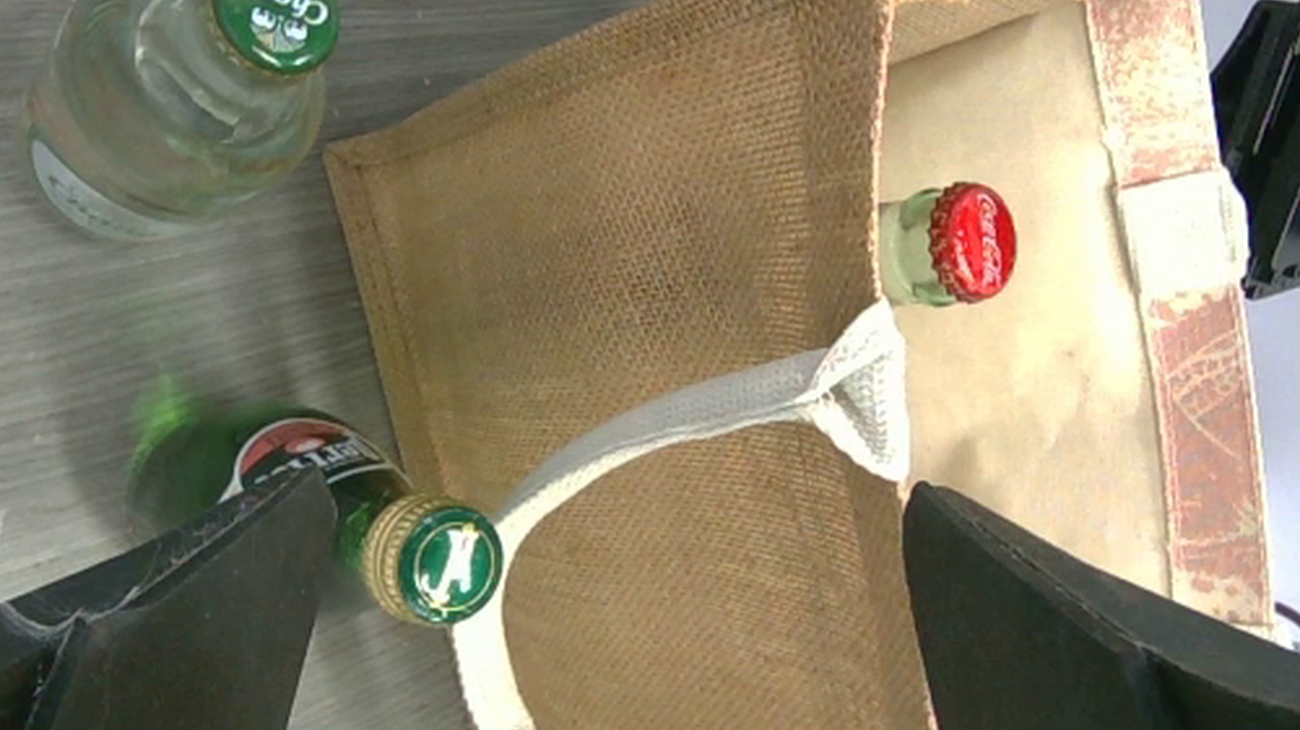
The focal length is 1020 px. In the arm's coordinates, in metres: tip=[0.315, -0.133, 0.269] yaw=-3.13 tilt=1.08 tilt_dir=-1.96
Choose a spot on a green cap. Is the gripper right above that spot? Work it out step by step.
Green cap: at (274, 1)
Where the gripper would land: (179, 459)
Gap right in the picture ~ -0.025 m (measured parallel to the ground, though from here the point appears right of the landing spot)
Gap up in the picture ~ 0.098 m
Picture right, in the arm's axes = (cos(yaw), sin(yaw)) = (cos(-3.13), sin(-3.13)) = (-1.000, -0.012)
Picture up, in the arm's axes = (-sin(yaw), cos(yaw)) = (0.012, -1.000)
Move = gap right * picture right + gap up * picture up = -0.025 * (-1.000, -0.012) + 0.098 * (0.012, -1.000) = (0.026, -0.098) m
New position = tip + move = (0.315, -0.133) + (0.026, -0.098) = (0.341, -0.231) m
Length of the move = sqrt(0.026**2 + (-0.098)**2) = 0.101 m
Lined up (within 0.02 m)? 0.101 >= 0.02, so no
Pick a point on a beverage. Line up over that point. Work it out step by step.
Beverage: at (175, 100)
Where the gripper would land: (179, 459)
Gap right in the picture ~ -0.037 m
Gap up in the picture ~ 0.083 m
Picture right, in the arm's axes = (cos(yaw), sin(yaw)) = (cos(-3.13), sin(-3.13)) = (-1.000, -0.012)
Picture up, in the arm's axes = (-sin(yaw), cos(yaw)) = (0.012, -1.000)
Move = gap right * picture right + gap up * picture up = -0.037 * (-1.000, -0.012) + 0.083 * (0.012, -1.000) = (0.038, -0.083) m
New position = tip + move = (0.315, -0.133) + (0.038, -0.083) = (0.353, -0.216) m
Length of the move = sqrt(0.038**2 + (-0.083)**2) = 0.091 m
Lined up to begin with (within 0.02 m)? 0.091 >= 0.02, so no
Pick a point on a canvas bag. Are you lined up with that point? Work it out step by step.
Canvas bag: at (633, 222)
Where the gripper would land: (179, 459)
Gap right in the picture ~ 0.077 m
Gap up in the picture ~ 0.067 m
Picture right, in the arm's axes = (cos(yaw), sin(yaw)) = (cos(-3.13), sin(-3.13)) = (-1.000, -0.012)
Picture up, in the arm's axes = (-sin(yaw), cos(yaw)) = (0.012, -1.000)
Move = gap right * picture right + gap up * picture up = 0.077 * (-1.000, -0.012) + 0.067 * (0.012, -1.000) = (-0.076, -0.068) m
New position = tip + move = (0.315, -0.133) + (-0.076, -0.068) = (0.239, -0.201) m
Length of the move = sqrt((-0.076)**2 + (-0.068)**2) = 0.102 m
Lined up (within 0.02 m)? 0.102 >= 0.02, so no
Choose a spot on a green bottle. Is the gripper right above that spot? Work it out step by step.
Green bottle: at (425, 554)
Where the gripper would land: (179, 459)
Gap right in the picture ~ 0.006 m
Gap up in the picture ~ -0.016 m
Picture right, in the arm's axes = (cos(yaw), sin(yaw)) = (cos(-3.13), sin(-3.13)) = (-1.000, -0.012)
Picture up, in the arm's axes = (-sin(yaw), cos(yaw)) = (0.012, -1.000)
Move = gap right * picture right + gap up * picture up = 0.006 * (-1.000, -0.012) + (-0.016) * (0.012, -1.000) = (-0.006, 0.016) m
New position = tip + move = (0.315, -0.133) + (-0.006, 0.016) = (0.309, -0.117) m
Length of the move = sqrt((-0.006)**2 + 0.016**2) = 0.017 m
Lined up (within 0.02 m)? 0.017 < 0.02, so yes
